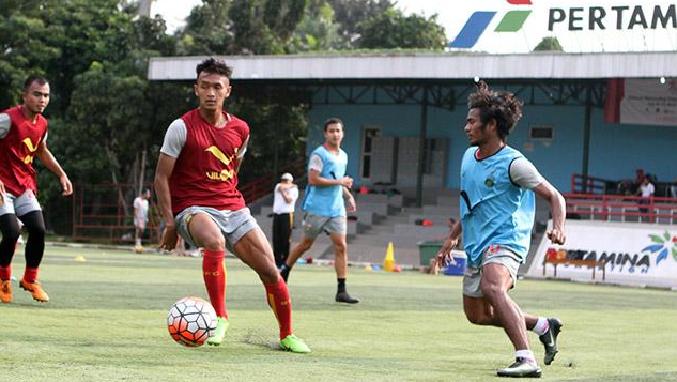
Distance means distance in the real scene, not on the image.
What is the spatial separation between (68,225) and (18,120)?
3739 cm

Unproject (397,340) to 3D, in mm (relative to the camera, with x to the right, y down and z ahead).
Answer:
(500, 1271, 10884)

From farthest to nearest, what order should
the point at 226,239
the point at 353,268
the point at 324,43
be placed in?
the point at 324,43
the point at 353,268
the point at 226,239

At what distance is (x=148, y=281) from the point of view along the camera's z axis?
18.2m

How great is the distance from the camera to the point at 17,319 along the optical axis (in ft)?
34.6

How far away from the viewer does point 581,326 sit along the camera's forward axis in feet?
45.5

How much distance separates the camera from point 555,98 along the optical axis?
137ft

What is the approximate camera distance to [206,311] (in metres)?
8.83

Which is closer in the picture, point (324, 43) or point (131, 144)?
point (131, 144)

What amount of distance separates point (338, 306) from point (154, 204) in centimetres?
3127

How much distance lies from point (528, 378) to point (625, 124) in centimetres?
3247

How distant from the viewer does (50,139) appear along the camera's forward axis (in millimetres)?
45431

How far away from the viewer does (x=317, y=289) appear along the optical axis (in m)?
18.3

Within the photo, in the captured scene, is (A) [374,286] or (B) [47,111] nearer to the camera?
(A) [374,286]

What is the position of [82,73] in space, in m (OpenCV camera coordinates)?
(-9.56, -4.40, 47.99)

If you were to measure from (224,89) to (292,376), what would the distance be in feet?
8.30

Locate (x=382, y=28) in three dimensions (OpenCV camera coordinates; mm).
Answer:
(2281, -8457, 66513)

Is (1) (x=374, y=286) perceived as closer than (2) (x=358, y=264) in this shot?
Yes

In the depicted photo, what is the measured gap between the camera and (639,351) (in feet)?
35.9

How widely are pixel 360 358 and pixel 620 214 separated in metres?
24.7

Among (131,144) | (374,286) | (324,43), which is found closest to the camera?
(374,286)

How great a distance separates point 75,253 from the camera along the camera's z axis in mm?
29833

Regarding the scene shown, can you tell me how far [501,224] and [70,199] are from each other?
136 feet
